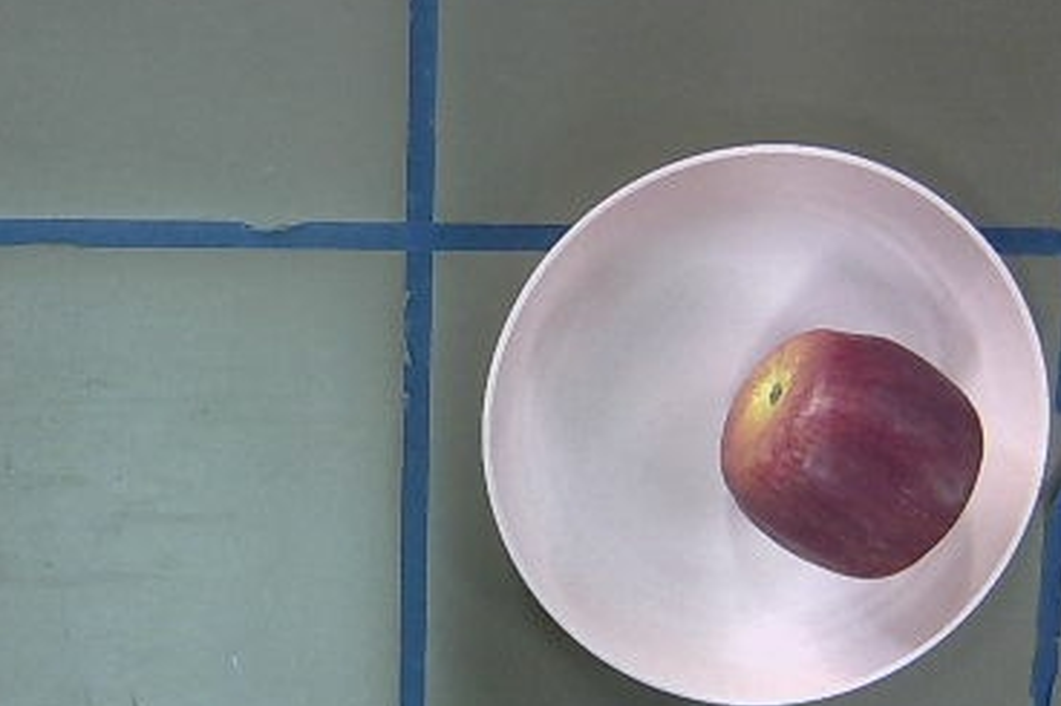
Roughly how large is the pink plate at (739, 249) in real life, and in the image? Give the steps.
Actual size ≈ 19.7 cm
Edge pixels: (482, 425), (1048, 425)
Size in the image = 1048 - 482 = 566 px
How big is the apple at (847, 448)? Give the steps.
Actual size ≈ 7.9 cm
Edge pixels: (747, 381), (956, 521)
Size in the image = √((956 - 747)² + (521 - 381)²) = 252 px
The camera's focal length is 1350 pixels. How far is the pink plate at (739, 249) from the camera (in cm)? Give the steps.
Depth = focal length × actual size / size in the image = 1350 × 19.7 / 566 = 47.0 cm
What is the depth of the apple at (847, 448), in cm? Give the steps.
Depth = focal length × actual size / size in the image = 1350 × 7.9 / 252 = 42.3 cm
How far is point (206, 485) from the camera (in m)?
0.500
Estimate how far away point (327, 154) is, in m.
0.483
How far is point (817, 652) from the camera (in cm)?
49.2
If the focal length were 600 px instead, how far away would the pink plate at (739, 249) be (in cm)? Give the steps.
Depth = focal length × actual size / size in the image = 600 × 19.7 / 566 = 20.9 cm
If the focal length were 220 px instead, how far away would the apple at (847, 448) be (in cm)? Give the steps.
Depth = focal length × actual size / size in the image = 220 × 7.9 / 252 = 6.9 cm
